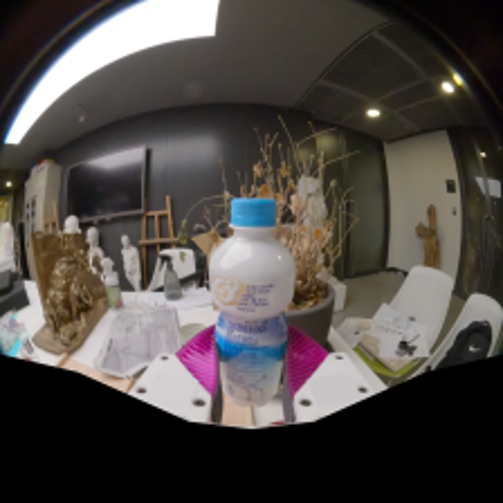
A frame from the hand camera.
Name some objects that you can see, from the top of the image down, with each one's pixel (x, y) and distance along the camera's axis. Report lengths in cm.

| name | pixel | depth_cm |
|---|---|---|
| black television | [106, 187] | 191.5 |
| white figurine | [93, 234] | 194.4 |
| wooden easel | [158, 241] | 217.1 |
| white figurine | [131, 257] | 196.9 |
| white paper sheet | [194, 297] | 84.2 |
| white paper sheet | [351, 331] | 91.8 |
| clear plastic tray | [135, 337] | 48.5 |
| white paper sheet | [400, 337] | 72.6 |

